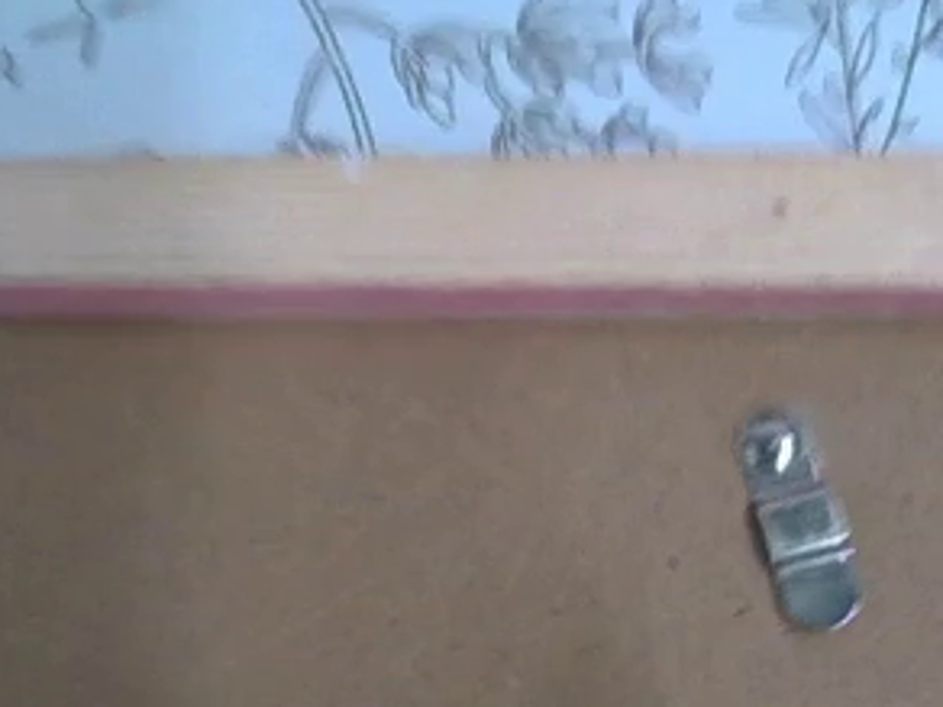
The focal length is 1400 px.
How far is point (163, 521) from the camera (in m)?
0.155
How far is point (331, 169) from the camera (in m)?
0.153
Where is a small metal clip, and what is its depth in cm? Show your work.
Pixel: (802, 521)
Edge pixels: (764, 410), (834, 628)
Size in pixels = √((834 - 764)² + (628 - 410)²) = 229 px
True size ≈ 2.5 cm
Distance = focal length · true size / size in pixels = 1400 · 2.5 / 229 = 15.3 cm
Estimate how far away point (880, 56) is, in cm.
16.8
